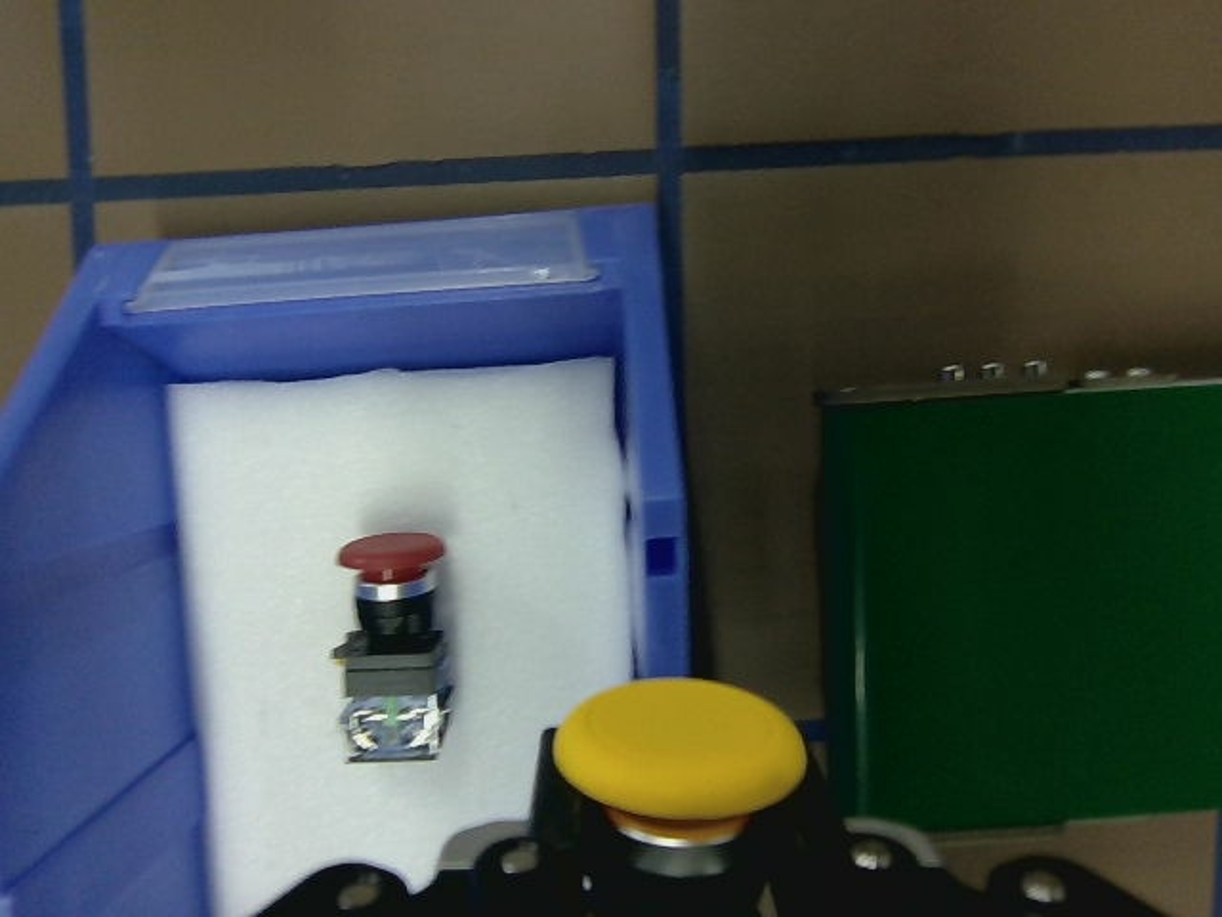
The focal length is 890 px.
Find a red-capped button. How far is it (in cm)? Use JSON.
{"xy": [392, 554], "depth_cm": 30.8}
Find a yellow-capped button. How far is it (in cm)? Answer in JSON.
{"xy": [697, 749], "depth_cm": 13.6}
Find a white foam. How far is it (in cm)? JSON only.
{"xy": [493, 459], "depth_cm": 34.0}
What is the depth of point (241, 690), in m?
0.345
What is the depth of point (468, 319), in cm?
31.0
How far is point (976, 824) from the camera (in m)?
0.313
